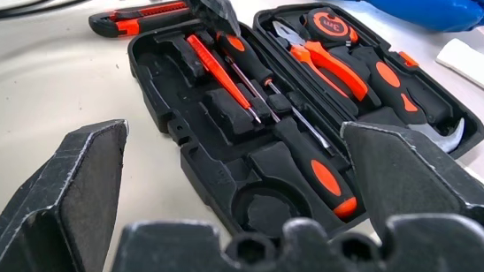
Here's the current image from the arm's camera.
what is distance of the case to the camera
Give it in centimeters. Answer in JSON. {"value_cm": 25.5}
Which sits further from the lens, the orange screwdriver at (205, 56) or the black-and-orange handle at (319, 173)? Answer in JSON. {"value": "orange screwdriver"}
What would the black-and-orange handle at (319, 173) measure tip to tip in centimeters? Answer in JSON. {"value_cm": 8.7}
